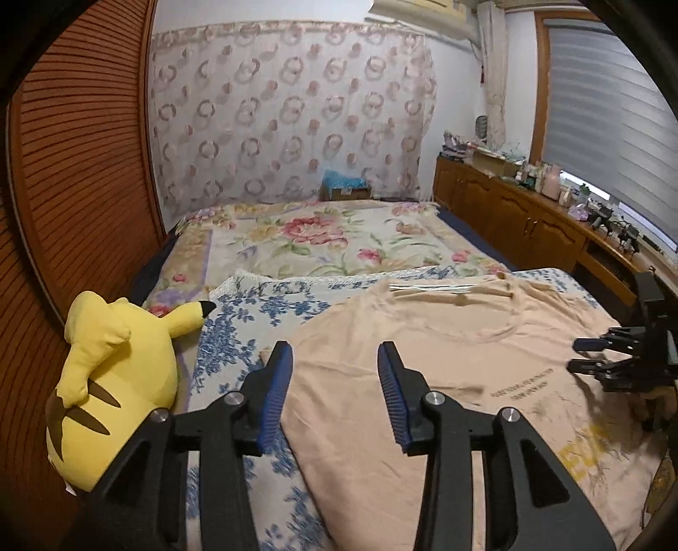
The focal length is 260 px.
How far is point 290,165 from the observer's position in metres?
1.819

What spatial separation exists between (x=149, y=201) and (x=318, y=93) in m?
1.417

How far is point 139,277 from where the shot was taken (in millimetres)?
677

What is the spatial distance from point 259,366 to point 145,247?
2.995 ft

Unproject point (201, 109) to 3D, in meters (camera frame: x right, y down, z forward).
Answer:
(-0.970, -1.228, 1.374)

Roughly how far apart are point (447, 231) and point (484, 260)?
0.297 m

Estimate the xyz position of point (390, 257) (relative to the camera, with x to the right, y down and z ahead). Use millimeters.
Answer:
(199, -90, 943)

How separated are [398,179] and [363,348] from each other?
2.082 meters

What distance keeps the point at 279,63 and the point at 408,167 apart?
4.407 ft

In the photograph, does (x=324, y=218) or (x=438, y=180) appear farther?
(x=438, y=180)

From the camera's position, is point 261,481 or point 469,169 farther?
point 469,169

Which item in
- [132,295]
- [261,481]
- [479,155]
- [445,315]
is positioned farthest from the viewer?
[479,155]

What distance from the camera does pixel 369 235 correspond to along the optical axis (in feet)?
3.643

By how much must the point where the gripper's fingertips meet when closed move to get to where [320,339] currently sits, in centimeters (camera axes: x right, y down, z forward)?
(-1.7, 2.3, 12.7)

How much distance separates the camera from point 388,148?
6.178 ft

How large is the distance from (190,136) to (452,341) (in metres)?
2.034

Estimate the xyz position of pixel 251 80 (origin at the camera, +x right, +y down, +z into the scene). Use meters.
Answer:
(-0.602, -1.420, 1.356)

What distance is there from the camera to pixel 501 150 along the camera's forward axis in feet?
5.244

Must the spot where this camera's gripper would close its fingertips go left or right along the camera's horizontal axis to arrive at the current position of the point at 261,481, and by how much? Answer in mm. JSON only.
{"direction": "left", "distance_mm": 54}

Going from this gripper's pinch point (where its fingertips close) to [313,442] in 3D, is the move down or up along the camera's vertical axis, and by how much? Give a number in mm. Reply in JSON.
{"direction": "down", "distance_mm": 87}

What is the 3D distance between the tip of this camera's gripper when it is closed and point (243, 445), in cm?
7.6

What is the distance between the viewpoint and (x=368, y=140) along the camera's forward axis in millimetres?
1829

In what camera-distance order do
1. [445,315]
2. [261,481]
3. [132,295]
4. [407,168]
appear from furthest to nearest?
[407,168]
[132,295]
[445,315]
[261,481]

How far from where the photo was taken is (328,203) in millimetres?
1376

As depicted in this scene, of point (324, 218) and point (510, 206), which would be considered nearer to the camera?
point (324, 218)

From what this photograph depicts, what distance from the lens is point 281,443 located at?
16.8 cm

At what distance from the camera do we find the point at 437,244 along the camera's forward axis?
3.498 feet
